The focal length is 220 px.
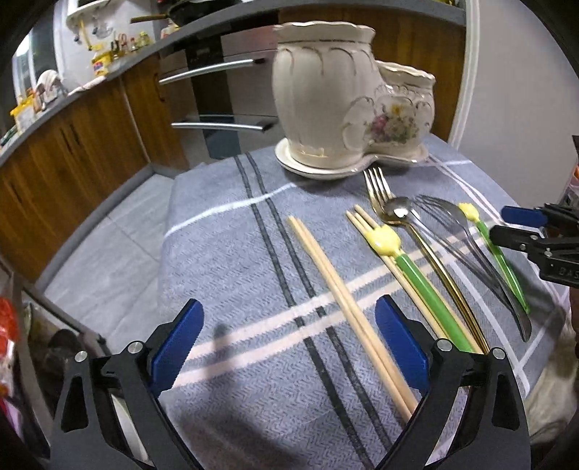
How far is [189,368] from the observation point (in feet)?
0.355

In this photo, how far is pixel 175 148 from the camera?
95.4cm

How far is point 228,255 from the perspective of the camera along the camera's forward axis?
165mm

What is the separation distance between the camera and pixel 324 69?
124 millimetres

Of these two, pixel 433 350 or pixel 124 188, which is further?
pixel 124 188

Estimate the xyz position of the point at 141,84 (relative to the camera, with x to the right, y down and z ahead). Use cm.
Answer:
(-72.6, -75.6, 70.7)

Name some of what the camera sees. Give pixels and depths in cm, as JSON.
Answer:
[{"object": "striped cloth", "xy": [235, 253], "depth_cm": 16.5}, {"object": "silver fork", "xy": [438, 209], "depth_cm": 18.7}, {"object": "gold fork", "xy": [378, 184], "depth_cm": 19.7}, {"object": "spoon", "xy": [398, 209], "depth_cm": 17.8}, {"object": "cream two-pot ceramic holder", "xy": [326, 101], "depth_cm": 14.2}]

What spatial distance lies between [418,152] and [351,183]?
9.2cm

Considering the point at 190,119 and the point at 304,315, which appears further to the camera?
the point at 190,119

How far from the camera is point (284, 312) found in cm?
13.3

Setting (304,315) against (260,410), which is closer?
(260,410)

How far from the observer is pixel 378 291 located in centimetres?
13.9

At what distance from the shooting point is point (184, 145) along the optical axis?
2.977 feet

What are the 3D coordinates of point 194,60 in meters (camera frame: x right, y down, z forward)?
(-0.327, -0.614, 0.530)

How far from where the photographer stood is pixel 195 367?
0.356 ft

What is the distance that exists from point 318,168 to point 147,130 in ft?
4.109

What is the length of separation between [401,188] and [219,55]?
0.673 metres
